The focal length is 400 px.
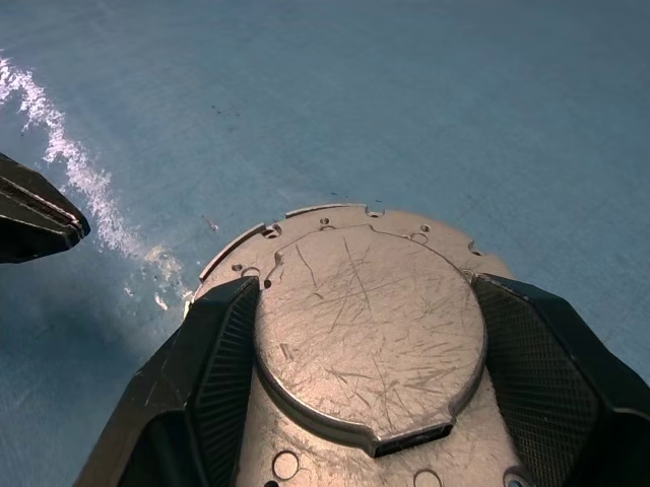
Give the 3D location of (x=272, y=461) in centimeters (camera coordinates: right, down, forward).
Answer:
(-1.0, 4.4, 8.0)

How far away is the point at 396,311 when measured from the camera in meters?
0.10

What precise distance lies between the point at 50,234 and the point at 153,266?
0.233 feet

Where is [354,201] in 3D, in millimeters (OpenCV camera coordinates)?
(17, -20, 194)

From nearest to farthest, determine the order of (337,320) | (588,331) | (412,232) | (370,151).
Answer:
(588,331)
(337,320)
(412,232)
(370,151)

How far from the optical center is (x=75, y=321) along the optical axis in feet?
0.51

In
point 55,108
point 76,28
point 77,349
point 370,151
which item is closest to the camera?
point 77,349

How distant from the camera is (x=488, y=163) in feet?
0.69

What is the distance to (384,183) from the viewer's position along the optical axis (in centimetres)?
20.2

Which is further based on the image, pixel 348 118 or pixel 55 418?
pixel 348 118

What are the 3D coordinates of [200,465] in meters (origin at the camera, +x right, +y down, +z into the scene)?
(-0.020, 0.036, 0.064)

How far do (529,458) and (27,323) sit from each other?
6.90 inches

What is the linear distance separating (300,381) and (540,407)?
0.05 m

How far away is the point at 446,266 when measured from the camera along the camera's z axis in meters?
0.10

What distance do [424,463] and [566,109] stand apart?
0.23 meters

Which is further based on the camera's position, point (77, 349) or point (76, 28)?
point (76, 28)

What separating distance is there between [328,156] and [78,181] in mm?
132

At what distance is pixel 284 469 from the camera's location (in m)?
0.08

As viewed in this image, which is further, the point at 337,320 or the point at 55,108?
the point at 55,108

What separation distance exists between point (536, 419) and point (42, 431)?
0.15 m

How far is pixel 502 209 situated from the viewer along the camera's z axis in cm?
18.8

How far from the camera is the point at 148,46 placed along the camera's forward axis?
29.9 cm

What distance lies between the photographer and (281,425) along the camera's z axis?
8.5cm
